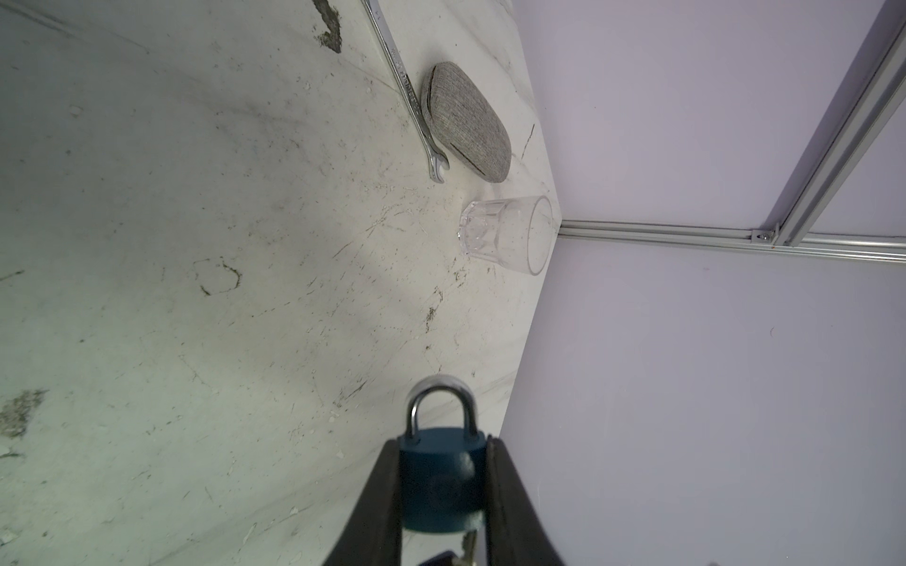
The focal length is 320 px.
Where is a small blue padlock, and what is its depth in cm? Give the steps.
Location: (441, 454)
Endpoints: (400, 453), (485, 453)
Span in the image = 485 - 400 = 85 px
Physical span ≈ 2.2 cm
Distance = focal length × physical span / span in the image = 320 × 2.2 / 85 = 8.3 cm
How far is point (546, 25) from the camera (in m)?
0.434
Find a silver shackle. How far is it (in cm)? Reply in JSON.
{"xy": [441, 382], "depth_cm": 9.1}
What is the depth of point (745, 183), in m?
0.526
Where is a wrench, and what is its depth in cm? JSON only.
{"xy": [435, 156], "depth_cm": 32.2}
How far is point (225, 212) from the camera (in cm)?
17.9
